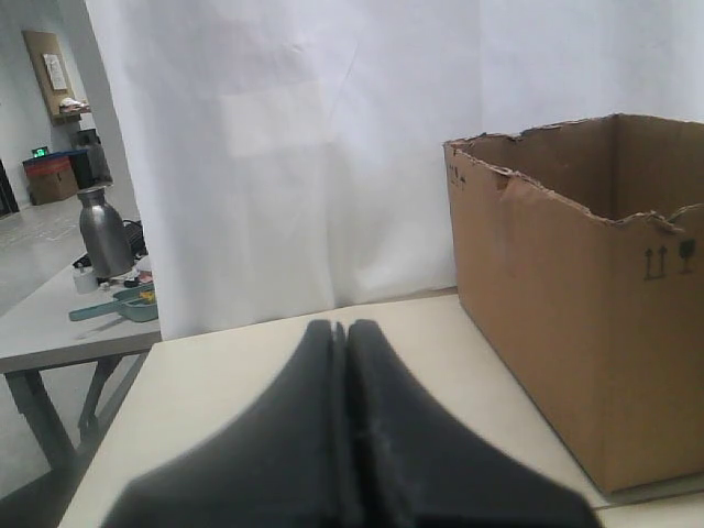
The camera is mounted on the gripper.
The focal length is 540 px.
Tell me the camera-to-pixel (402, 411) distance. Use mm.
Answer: 80
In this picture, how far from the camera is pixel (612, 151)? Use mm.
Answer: 596
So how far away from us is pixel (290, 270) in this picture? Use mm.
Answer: 688
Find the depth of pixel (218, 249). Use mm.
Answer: 670
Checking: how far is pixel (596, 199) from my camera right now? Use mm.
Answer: 620
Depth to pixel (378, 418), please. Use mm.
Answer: 78
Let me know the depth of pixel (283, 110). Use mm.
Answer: 619
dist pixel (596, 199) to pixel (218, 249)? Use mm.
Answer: 450
